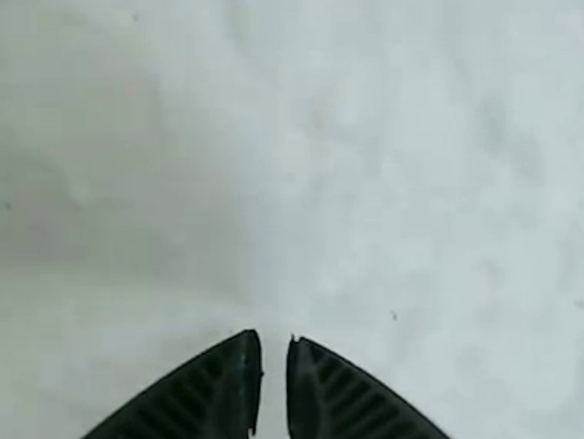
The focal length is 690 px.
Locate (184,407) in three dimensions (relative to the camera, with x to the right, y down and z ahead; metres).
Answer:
(-0.017, 0.030, 0.111)

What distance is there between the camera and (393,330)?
0.14 metres

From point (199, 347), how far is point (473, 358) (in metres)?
0.06

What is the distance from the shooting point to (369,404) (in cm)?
11.1

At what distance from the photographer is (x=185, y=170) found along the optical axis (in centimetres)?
12.8

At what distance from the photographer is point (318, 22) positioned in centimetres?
11.6

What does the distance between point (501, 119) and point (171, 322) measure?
0.247 ft

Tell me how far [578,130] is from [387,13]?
0.129 feet

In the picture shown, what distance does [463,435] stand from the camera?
0.500 ft

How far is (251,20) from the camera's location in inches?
4.59

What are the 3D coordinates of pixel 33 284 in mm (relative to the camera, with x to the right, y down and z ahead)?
(-52, 13, 140)

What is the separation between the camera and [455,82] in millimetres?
120

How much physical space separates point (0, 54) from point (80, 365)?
0.07m

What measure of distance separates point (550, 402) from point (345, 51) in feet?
0.28

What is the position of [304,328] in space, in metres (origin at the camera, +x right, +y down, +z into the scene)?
(0.003, 0.023, 0.143)

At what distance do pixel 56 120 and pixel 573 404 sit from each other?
12.0 cm

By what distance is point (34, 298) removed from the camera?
0.464 ft

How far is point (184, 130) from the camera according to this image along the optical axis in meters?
0.12
